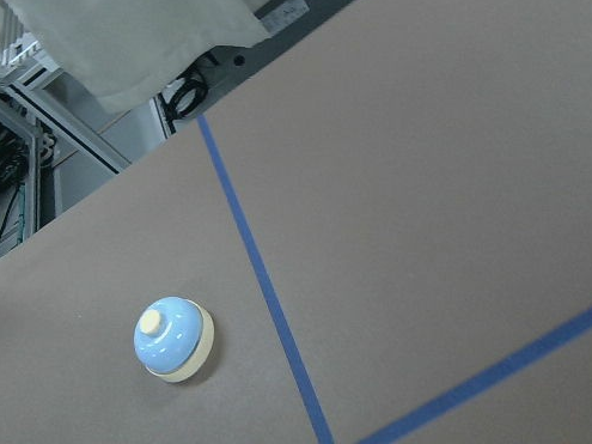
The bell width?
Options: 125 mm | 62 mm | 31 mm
62 mm
